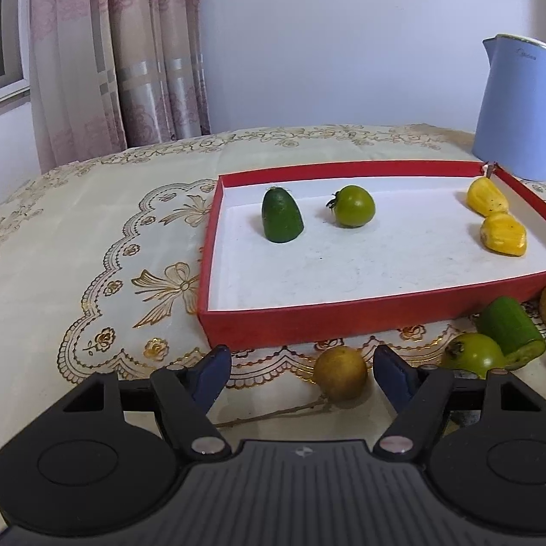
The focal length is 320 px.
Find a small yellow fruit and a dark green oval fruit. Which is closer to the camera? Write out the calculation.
Small yellow fruit: pixel (340, 373), depth: about 14.7 cm
Dark green oval fruit: pixel (283, 223), depth: about 25.0 cm
Comparison: 14.7 < 25.0
Answer: small yellow fruit
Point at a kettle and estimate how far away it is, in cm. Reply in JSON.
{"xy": [518, 133], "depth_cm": 37.7}
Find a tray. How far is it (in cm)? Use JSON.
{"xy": [418, 264], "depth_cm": 23.7}
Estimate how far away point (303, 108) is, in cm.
110.4
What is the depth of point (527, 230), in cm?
27.6
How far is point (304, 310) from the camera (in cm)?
16.2
